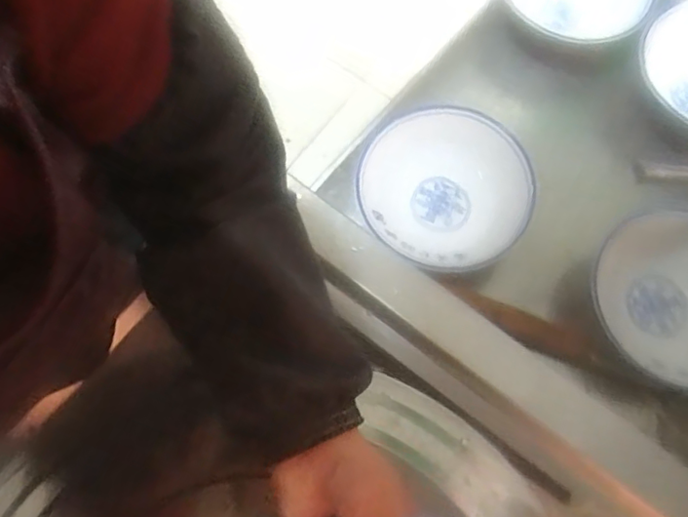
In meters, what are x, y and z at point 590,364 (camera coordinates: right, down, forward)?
(0.294, 0.126, 0.719)

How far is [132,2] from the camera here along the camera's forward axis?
0.265 metres

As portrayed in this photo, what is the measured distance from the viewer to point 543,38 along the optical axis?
845 millimetres

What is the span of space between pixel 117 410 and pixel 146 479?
83 mm

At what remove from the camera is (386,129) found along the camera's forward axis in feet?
2.419

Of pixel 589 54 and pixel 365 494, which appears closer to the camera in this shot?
pixel 365 494

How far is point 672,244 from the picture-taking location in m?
0.721

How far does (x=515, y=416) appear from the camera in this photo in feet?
1.729

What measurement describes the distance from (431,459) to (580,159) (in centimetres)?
50.0

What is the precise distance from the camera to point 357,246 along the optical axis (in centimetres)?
56.0

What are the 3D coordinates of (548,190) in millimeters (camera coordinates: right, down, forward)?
(277, -92, 818)

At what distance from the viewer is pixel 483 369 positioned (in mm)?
534

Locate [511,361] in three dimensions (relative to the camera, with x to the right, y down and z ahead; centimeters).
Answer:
(14.8, 9.1, 53.3)

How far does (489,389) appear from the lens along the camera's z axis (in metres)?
0.531

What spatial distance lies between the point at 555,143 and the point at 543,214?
0.097 metres

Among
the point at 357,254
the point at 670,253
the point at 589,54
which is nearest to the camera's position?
the point at 357,254

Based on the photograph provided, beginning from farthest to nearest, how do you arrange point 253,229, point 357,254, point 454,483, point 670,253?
point 670,253 → point 357,254 → point 454,483 → point 253,229

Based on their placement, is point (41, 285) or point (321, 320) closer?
point (41, 285)

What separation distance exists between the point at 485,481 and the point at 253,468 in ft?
0.583

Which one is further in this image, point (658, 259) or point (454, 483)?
point (658, 259)

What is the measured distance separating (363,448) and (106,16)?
25.8 cm

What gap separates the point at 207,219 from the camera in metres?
0.332
